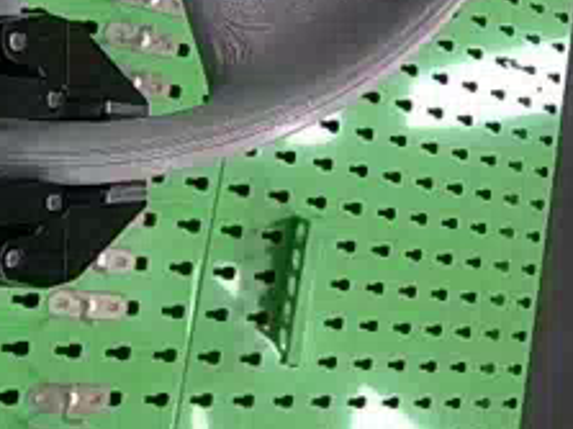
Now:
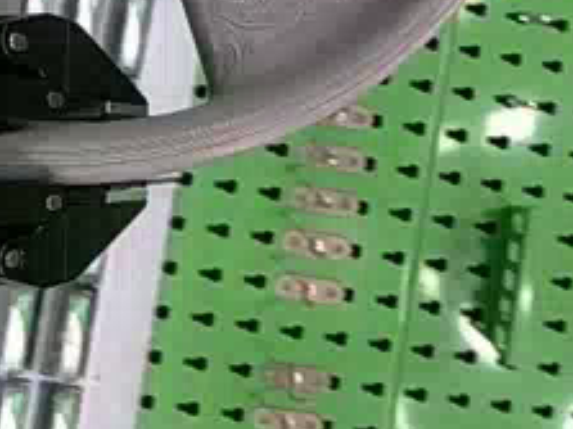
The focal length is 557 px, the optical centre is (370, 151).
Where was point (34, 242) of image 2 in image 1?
on the gripper
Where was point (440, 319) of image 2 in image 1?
[227, 326]
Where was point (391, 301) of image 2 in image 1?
[177, 312]
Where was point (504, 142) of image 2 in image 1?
[291, 157]
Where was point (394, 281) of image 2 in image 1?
[181, 291]
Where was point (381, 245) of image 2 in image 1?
[168, 256]
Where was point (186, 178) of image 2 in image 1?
out of view
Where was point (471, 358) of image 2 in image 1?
[256, 360]
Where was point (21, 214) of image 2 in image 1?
on the gripper
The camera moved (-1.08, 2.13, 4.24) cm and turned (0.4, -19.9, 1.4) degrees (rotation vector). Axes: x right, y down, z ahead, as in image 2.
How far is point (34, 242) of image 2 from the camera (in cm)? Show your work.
In image 1: it moves with the camera, so can't triangulate
Depth ≈ 11.4 cm
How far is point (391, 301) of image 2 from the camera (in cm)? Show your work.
In image 1: (177, 312)
Lens distortion: small
Without the rotation = (177, 312) rotated by (-0.4, 19.9, -1.4) degrees = (381, 310)
Shift in x = 381 - 391 = -10 px
Pixels from centre = 381 - 370 = 11 px
Depth = (focal length × move right - pixels from centre × move ahead) / shift = (557 × (-1.08) - 11 × 4.24) / (-10) = (-601.56 - 46.64) / (-10) = -648.2 / (-10) = 64.8 cm
